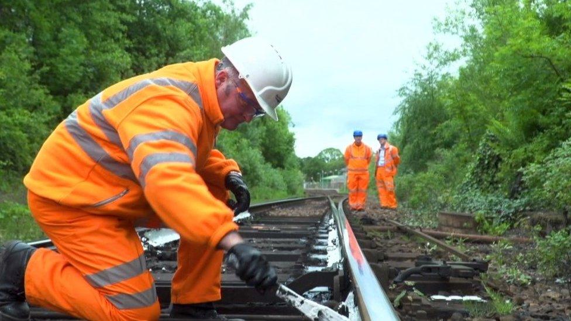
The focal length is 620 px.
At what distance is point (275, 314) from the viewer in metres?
3.20

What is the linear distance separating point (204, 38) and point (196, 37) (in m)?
1.67

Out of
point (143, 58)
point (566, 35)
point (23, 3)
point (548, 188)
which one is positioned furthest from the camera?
point (143, 58)

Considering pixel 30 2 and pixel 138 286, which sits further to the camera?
pixel 30 2

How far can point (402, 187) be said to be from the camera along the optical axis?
2286 cm

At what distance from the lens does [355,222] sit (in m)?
8.70

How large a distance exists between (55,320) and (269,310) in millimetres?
1059

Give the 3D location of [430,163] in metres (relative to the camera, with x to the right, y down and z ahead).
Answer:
(6.22, 0.13, 26.53)

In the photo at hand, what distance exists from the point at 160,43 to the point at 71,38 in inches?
280

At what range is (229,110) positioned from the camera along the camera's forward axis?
2613mm

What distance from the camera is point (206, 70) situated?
8.62 ft

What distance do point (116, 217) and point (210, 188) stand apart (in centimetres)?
78

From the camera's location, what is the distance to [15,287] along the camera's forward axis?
2.68m

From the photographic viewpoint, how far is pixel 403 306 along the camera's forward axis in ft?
11.3

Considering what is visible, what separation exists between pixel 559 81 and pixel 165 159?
8.02 metres

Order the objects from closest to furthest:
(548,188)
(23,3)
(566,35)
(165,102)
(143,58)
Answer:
(165,102) → (548,188) → (566,35) → (23,3) → (143,58)

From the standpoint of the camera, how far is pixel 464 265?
4316 mm

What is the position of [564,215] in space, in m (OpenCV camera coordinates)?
(3.00, 0.59, 6.64)

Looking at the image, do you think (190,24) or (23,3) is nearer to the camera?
(23,3)

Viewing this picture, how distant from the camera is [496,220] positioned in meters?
8.66

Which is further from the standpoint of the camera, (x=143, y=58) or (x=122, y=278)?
(x=143, y=58)

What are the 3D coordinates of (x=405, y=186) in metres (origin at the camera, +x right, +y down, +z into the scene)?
(4.38, 0.94, 22.50)

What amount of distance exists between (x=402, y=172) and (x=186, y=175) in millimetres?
30041
